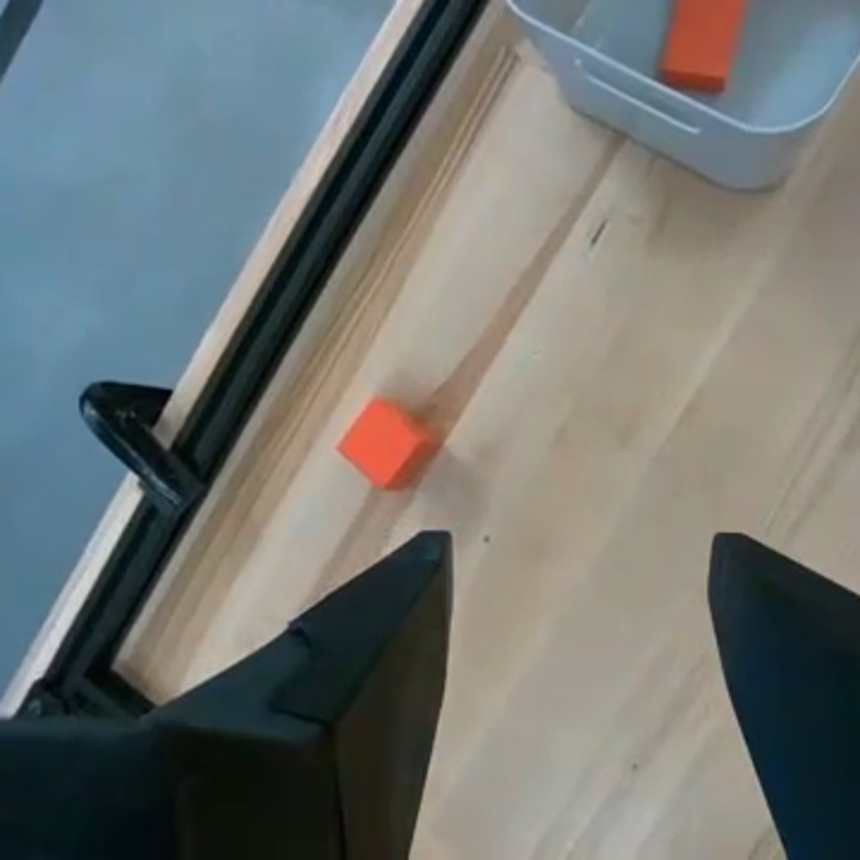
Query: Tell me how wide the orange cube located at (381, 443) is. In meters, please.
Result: Something like 0.037 meters.
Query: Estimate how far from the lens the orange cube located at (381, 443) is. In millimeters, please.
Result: Approximately 351 millimeters.
